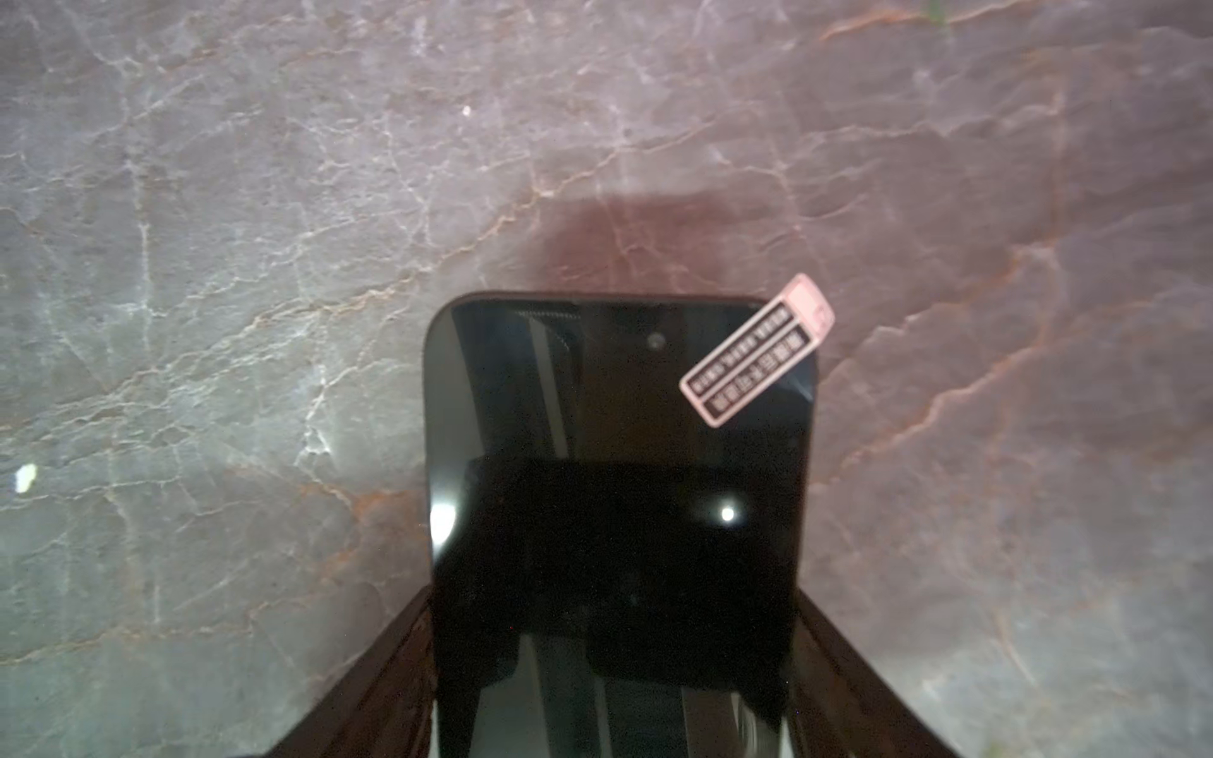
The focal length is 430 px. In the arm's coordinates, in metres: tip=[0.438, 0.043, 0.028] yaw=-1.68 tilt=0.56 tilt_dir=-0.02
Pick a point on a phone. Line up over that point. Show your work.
Phone: at (604, 667)
Spot straight below the gripper: (594, 611)
Gap right in the picture ≈ 0.002 m
Gap up in the picture ≈ -0.004 m
Picture right, in the arm's axes = (cos(yaw), sin(yaw)) = (cos(-1.68), sin(-1.68)) = (-0.109, -0.994)
Picture up, in the arm's axes = (-sin(yaw), cos(yaw)) = (0.994, -0.109)
Move = gap right × picture right + gap up × picture up = 0.002 × (-0.109, -0.994) + (-0.004) × (0.994, -0.109) = (-0.004, -0.002) m
Goal = tip + move = (0.438, 0.043) + (-0.004, -0.002) = (0.434, 0.041) m
Length of the move = √((-0.004)² + (-0.002)²) = 0.004 m
Lined up before the move (within 0.02 m)? 0.004 < 0.02, so yes
